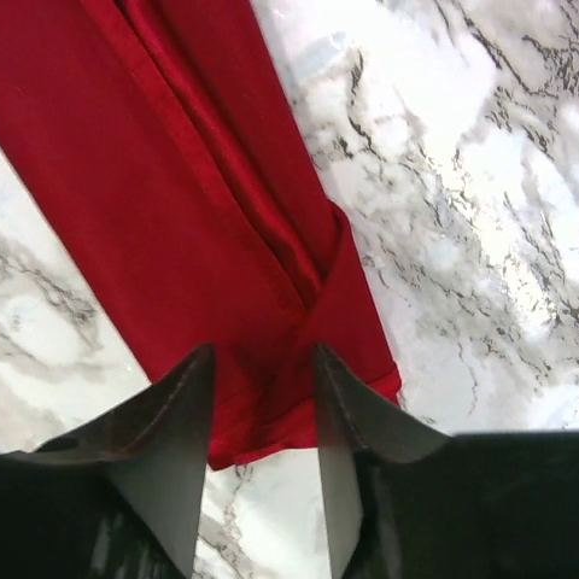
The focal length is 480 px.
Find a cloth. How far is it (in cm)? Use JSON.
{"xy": [140, 115], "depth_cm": 13.8}
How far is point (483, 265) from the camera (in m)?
0.15
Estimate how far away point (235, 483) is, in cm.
20.1
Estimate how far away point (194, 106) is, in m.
0.13
